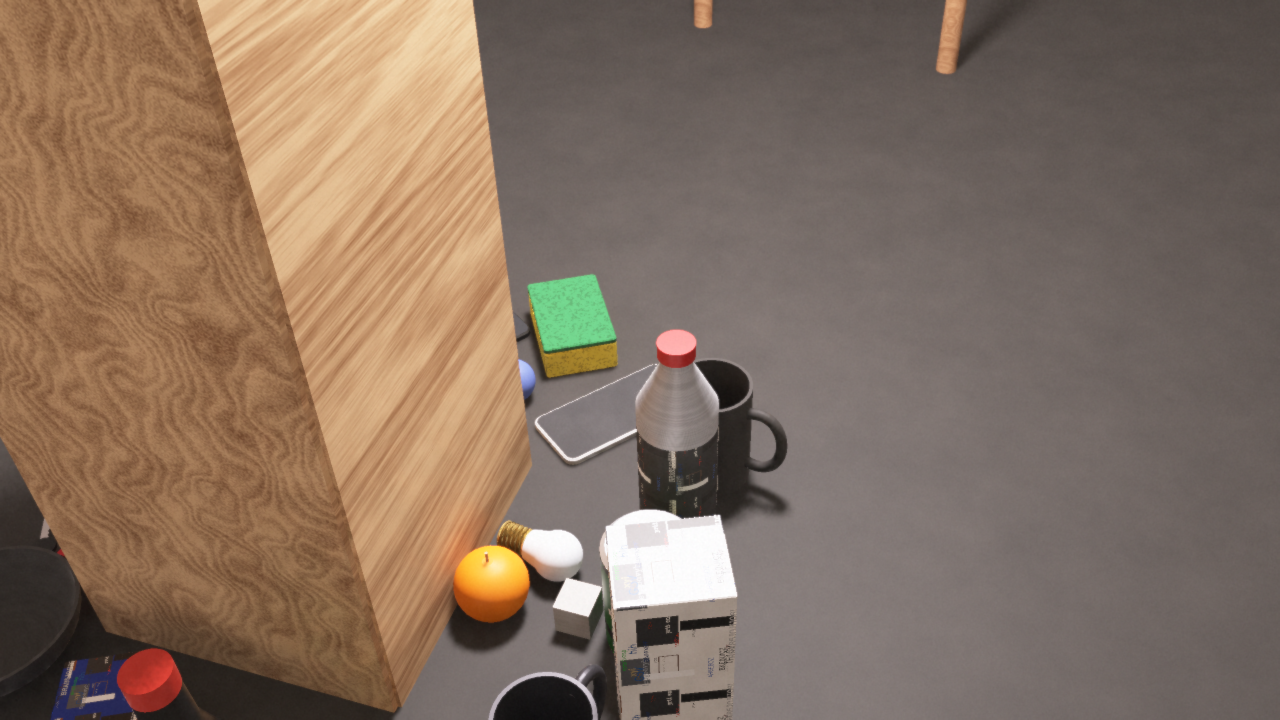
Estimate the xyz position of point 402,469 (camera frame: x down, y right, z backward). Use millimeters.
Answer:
(77, -166, -810)

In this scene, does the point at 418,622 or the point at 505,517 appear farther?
the point at 505,517

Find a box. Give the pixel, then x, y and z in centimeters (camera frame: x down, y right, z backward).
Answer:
(672, 619), at (15.8, 2.0, -70.4)

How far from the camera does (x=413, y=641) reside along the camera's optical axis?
883 mm

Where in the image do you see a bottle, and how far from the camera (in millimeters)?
(677, 433), 897 millimeters

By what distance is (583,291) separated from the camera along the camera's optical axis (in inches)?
47.80

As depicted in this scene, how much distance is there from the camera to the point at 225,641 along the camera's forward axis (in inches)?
35.12

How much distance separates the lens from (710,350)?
119.4 cm

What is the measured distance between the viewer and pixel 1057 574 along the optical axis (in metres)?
0.962

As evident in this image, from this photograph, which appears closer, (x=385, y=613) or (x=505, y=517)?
(x=385, y=613)

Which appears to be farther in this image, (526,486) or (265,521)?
(526,486)

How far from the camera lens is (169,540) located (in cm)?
82.0

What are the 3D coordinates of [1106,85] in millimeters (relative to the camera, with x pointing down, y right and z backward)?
(-380, 645, -1600)

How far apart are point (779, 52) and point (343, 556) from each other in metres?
1.179

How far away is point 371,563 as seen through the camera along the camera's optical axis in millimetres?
789

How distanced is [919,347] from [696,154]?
449mm

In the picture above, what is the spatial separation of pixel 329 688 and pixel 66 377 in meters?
0.314

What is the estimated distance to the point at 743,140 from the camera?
59.65 inches

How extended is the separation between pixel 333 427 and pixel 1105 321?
0.846m
